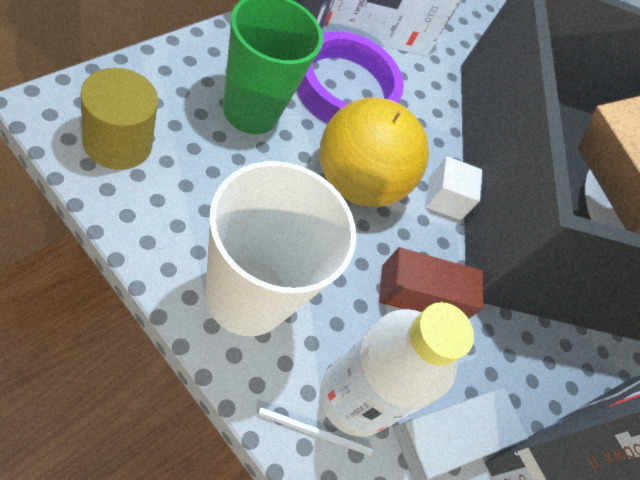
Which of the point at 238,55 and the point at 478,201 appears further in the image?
the point at 478,201

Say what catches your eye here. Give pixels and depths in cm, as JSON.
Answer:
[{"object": "bottle", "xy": [395, 368], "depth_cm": 33.0}, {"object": "cup", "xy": [262, 75], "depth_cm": 43.6}]

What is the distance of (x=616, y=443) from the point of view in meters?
0.324

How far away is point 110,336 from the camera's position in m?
1.215

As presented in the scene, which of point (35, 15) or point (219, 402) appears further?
point (35, 15)

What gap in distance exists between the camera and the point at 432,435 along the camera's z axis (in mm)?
405

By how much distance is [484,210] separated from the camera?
49.7 cm

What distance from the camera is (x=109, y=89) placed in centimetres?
41.8

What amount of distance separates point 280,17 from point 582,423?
34.6cm

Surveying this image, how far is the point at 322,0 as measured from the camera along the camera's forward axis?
50.4 centimetres

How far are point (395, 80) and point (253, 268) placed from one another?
22.5 cm

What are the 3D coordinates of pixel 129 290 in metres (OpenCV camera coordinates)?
(-0.126, 0.034, 0.413)

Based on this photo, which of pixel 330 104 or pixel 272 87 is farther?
pixel 330 104

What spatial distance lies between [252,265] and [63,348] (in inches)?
34.48

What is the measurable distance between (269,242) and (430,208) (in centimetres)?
16.1

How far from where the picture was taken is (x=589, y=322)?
50.5cm

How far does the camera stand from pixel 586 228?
0.397m

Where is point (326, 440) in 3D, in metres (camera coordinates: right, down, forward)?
(0.004, 0.130, 0.404)
